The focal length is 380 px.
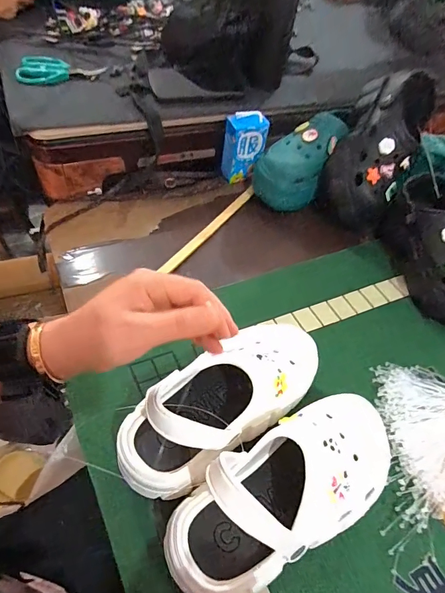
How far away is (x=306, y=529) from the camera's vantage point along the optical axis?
11.31 inches

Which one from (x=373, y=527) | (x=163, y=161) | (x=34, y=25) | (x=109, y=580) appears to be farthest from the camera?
(x=34, y=25)

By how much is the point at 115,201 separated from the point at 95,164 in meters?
0.06

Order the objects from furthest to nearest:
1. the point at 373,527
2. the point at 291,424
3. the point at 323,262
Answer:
the point at 323,262, the point at 373,527, the point at 291,424

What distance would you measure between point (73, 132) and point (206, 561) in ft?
2.03

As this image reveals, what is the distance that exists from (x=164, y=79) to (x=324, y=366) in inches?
23.27

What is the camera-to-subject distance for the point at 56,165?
64.1 centimetres

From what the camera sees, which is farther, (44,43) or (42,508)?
(44,43)

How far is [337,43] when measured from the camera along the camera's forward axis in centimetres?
106.1

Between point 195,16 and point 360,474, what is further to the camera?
point 195,16

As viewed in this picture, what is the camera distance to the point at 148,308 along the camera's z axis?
0.871 feet

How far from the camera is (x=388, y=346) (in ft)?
1.75

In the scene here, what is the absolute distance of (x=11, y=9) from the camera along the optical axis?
832mm

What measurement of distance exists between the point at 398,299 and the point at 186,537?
1.541 ft

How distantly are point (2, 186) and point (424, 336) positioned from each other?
1.05 metres

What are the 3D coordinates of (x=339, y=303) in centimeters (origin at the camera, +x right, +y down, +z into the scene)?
(17.2, 1.5, 57.9)

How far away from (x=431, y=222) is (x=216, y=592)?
21.28 inches

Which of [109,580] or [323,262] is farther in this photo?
[323,262]

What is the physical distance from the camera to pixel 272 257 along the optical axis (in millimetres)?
677

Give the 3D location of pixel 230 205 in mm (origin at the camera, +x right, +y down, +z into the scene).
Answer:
(11, -152, 694)

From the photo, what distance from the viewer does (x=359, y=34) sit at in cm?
107.5

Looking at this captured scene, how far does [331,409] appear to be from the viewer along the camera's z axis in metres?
0.38

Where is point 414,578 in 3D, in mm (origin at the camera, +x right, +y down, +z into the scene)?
(188, 277, 346)
